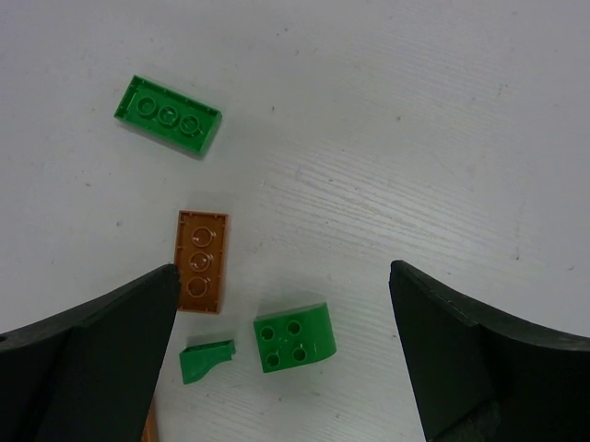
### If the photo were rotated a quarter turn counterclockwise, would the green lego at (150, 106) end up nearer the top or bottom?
bottom

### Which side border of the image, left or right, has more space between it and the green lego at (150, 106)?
right

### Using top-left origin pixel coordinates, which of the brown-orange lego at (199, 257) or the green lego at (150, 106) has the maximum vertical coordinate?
the brown-orange lego

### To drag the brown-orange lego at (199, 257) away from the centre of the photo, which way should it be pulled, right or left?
left

